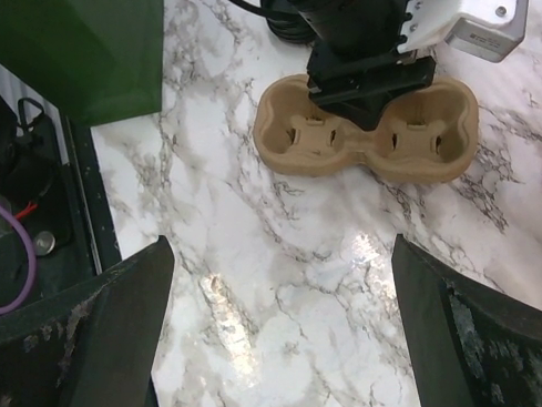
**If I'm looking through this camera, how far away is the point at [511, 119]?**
44.8cm

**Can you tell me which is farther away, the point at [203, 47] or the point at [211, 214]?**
The point at [203, 47]

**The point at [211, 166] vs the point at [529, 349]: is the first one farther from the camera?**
Yep

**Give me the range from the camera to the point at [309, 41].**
54.0cm

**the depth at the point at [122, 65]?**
48.4cm

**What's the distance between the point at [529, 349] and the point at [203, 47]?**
59.1cm

